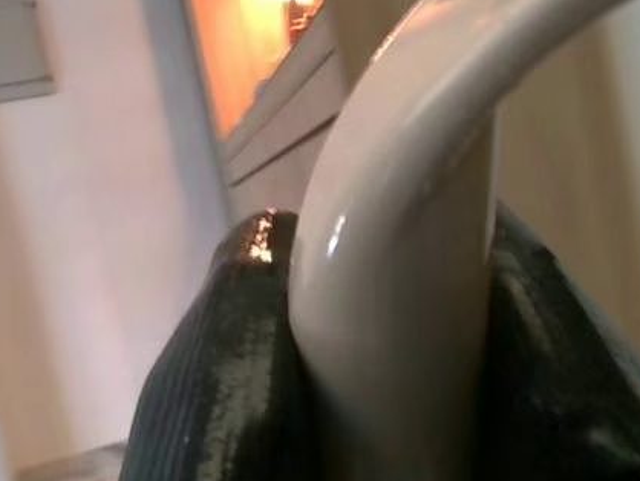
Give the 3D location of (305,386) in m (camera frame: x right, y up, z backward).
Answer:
(-0.002, -0.015, -0.064)

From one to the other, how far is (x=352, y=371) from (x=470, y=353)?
1.2 centimetres

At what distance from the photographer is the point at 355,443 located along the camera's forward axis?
0.215 feet

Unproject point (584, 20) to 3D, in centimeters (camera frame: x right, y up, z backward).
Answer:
(3.8, 3.1, -8.9)

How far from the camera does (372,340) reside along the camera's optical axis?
61mm

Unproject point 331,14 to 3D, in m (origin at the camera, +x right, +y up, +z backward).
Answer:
(0.016, 0.320, -0.866)

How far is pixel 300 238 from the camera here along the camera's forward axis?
0.06m

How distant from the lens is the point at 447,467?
67 millimetres

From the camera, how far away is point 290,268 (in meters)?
0.07

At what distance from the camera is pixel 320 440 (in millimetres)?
66

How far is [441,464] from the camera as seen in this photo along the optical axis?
0.220 feet

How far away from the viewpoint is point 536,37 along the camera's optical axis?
8.1 centimetres

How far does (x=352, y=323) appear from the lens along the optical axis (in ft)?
0.20
